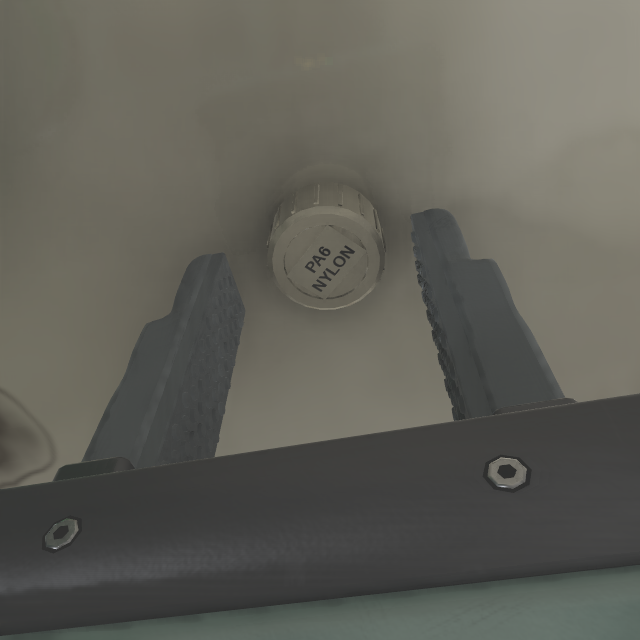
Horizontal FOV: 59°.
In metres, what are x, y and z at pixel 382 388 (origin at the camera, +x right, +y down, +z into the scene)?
(0.022, 0.024, 0.200)

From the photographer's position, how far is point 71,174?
0.514 ft

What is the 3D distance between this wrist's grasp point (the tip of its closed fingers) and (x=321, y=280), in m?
0.005

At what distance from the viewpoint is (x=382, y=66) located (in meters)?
0.140

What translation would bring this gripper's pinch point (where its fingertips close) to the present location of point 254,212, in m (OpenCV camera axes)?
(-0.020, -0.016, 0.010)

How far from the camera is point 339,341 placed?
0.188 m

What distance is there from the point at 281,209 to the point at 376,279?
33 mm

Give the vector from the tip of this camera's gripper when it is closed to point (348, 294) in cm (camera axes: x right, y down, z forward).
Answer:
(0.7, 0.8, 0.5)

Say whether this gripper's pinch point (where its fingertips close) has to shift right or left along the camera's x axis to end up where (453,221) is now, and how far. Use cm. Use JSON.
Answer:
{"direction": "right", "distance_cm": 3.1}

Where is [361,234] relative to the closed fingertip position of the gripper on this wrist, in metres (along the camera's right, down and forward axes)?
(0.010, -0.007, -0.006)

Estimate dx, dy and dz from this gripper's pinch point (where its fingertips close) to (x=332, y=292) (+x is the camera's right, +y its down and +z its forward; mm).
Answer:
(3, 7, 5)

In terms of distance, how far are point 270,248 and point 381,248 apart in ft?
0.097

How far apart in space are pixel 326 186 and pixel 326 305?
3.3cm

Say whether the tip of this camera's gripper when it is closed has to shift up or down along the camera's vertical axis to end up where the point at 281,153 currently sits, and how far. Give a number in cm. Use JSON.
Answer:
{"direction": "up", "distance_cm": 3.0}

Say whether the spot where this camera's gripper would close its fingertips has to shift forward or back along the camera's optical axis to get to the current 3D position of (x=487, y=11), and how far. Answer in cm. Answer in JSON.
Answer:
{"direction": "back", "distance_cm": 2.0}

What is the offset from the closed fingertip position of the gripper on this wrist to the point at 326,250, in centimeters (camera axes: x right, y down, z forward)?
(0.1, -0.3, -0.3)

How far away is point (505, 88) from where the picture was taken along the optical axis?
0.466ft

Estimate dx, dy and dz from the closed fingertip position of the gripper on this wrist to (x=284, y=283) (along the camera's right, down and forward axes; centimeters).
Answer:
(-1.1, 0.5, 0.3)

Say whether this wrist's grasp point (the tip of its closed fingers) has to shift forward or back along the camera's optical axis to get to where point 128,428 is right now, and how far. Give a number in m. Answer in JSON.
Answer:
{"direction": "back", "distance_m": 0.055}

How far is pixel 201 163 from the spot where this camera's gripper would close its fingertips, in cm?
4.4
